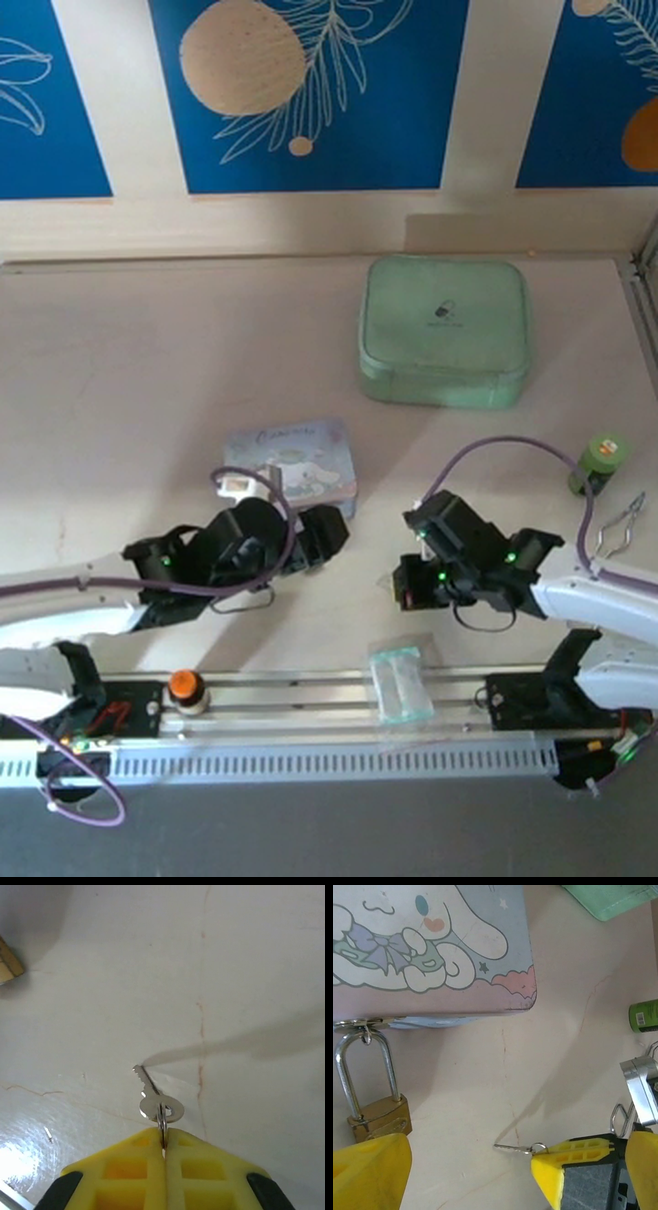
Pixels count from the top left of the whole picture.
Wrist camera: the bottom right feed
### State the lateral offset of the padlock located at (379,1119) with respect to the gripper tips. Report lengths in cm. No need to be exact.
left by 7 centimetres

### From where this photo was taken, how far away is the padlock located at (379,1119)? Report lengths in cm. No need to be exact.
14 centimetres

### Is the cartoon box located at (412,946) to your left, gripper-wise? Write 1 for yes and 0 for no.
1

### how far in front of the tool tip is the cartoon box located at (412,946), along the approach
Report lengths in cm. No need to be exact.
4 centimetres

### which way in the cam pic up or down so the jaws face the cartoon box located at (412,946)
up

